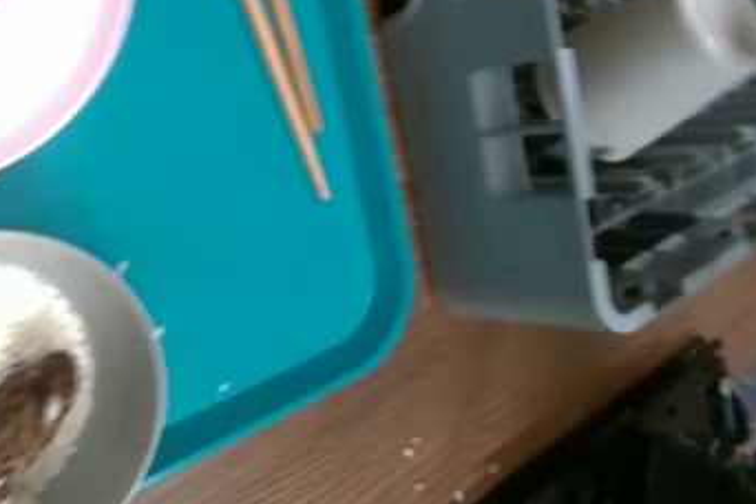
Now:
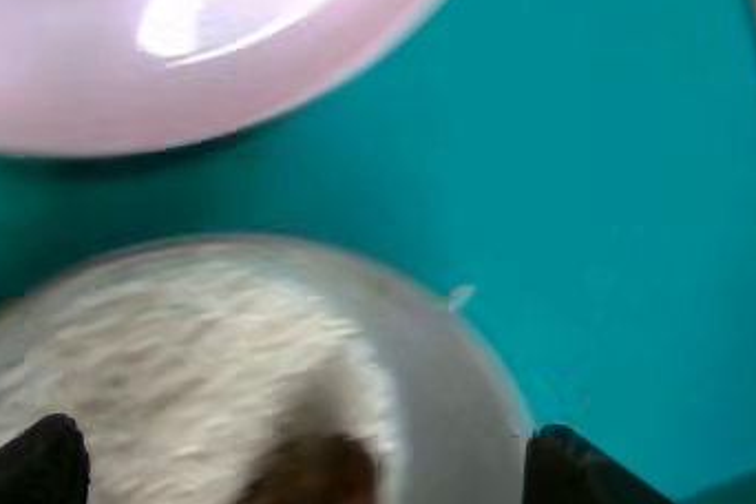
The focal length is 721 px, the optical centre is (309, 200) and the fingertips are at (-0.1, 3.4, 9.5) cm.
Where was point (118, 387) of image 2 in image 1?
out of view
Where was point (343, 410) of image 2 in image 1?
[52, 338]
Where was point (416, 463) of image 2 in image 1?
[99, 361]
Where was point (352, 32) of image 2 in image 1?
[50, 117]
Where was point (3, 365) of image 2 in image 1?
out of view
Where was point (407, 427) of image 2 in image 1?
[93, 343]
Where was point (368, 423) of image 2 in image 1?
[66, 342]
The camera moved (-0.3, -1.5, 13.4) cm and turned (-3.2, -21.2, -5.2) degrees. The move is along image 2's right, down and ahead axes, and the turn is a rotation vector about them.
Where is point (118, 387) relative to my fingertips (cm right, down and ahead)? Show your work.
Same point in image 1: out of view, so can't triangulate
Depth by eye ≈ 15.2 cm
Right of the camera = (x − centre x) × depth ÷ focal length = (118 − 309) × 15.2 ÷ 721 = -4.0 cm
Down from the camera = (y − centre y) × depth ÷ focal length = (387 − 200) × 15.2 ÷ 721 = 3.9 cm
From the fingertips = (right, down, depth) − fingertips = (-4.0, 3.9, 15.2) − (-0.1, 3.4, 9.5) = (-3.9, 0.5, 5.7) cm
Between the fingers? no
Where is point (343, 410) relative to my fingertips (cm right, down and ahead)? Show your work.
Same point in image 1: (52, 338)
Lens distortion: small
Without the rotation = (52, 338) rotated by (3.2, 21.2, 5.2) degrees = (321, 279)
Parallax in y = 279 − 410 = -131 px
Pixels from centre = 279 − 200 = 79 px
Depth = (focal length × move down − pixels from centre × move ahead) ÷ parallax = (721 × (-1.5) − 79 × 13.4) ÷ (-131) = (-1081.5 − 1058.6) ÷ (-131) = -2140.1 ÷ (-131) = 16.3 cm
Right of the camera = (x − centre x) × depth ÷ focal length = (343 − 309) × 16.3 ÷ 721 = 0.8 cm
Down from the camera = (y − centre y) × depth ÷ focal length = (410 − 200) × 16.3 ÷ 721 = 4.7 cm
From the fingertips = (right, down, depth) − fingertips = (0.8, 4.7, 16.3) − (-0.1, 3.4, 9.5) = (0.9, 1.3, 6.8) cm
Between the fingers? no
